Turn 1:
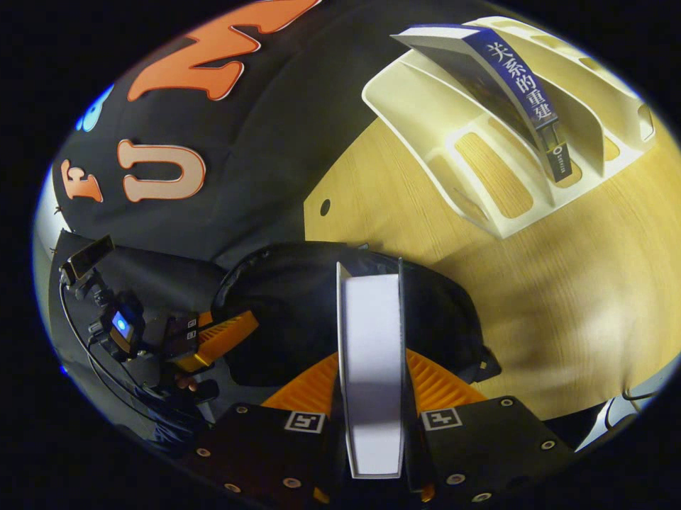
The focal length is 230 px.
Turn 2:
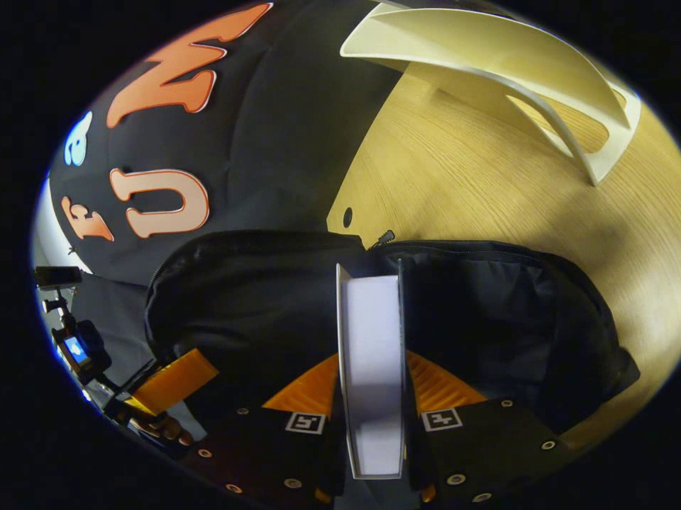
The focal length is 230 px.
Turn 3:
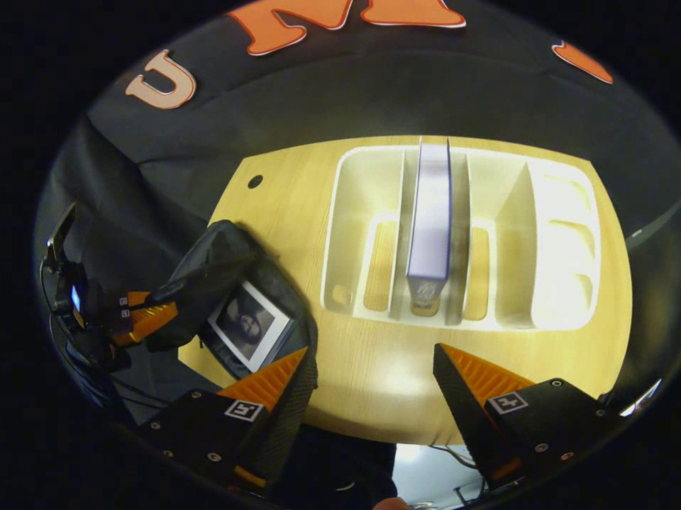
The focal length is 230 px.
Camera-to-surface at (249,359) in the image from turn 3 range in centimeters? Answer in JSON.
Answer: {"result_cm": 38.8}
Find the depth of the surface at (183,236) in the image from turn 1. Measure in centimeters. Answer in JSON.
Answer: {"result_cm": 78.7}
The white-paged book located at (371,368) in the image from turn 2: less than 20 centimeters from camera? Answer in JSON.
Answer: {"result": true}
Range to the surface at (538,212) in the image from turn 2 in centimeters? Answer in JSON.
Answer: {"result_cm": 14.1}
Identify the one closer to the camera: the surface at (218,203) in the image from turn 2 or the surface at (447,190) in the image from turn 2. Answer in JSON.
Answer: {"result": "surface at (447,190) in the image from turn 2"}
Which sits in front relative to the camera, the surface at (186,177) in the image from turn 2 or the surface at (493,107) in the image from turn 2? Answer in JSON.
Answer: {"result": "surface at (493,107) in the image from turn 2"}
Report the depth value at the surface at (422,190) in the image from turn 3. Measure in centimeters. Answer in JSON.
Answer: {"result_cm": 17.5}
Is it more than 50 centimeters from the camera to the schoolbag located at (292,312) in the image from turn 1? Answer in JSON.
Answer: {"result": false}
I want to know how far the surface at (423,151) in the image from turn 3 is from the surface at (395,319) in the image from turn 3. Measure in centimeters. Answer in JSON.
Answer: {"result_cm": 28.2}
